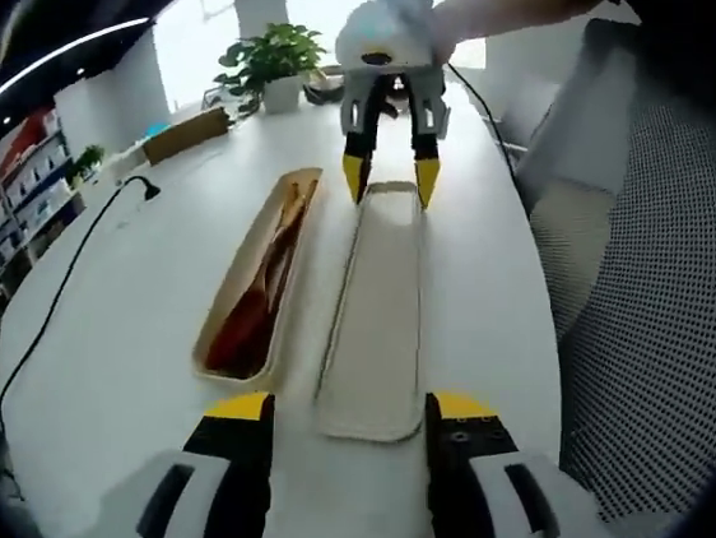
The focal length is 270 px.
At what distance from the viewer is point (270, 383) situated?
5.29 inches

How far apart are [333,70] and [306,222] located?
6.414 feet

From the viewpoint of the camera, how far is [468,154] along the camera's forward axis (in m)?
0.345

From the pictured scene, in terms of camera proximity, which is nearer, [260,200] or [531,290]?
[531,290]

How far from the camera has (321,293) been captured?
0.181m

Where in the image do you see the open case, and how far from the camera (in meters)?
(255,283), 0.177 meters

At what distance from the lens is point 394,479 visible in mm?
95

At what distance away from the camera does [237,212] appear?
28.3 cm

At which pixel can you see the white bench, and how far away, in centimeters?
(150,332), 16.8 centimeters

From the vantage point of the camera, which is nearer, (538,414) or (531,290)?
(538,414)

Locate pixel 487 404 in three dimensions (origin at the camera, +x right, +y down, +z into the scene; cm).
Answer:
(6.6, 6.9, 11.4)

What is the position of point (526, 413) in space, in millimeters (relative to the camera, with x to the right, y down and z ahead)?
(88, 75, 106)

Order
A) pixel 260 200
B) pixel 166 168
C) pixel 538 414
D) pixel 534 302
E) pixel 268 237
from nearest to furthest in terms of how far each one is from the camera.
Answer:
pixel 538 414, pixel 534 302, pixel 268 237, pixel 260 200, pixel 166 168

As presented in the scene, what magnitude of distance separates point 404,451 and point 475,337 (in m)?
0.077

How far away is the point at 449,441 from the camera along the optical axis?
72 mm

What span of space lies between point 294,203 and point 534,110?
127.5cm

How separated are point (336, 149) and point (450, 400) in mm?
391

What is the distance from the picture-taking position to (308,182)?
0.949ft

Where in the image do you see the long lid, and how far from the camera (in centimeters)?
(372,319), 16.3 centimeters

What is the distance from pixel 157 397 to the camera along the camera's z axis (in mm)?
128
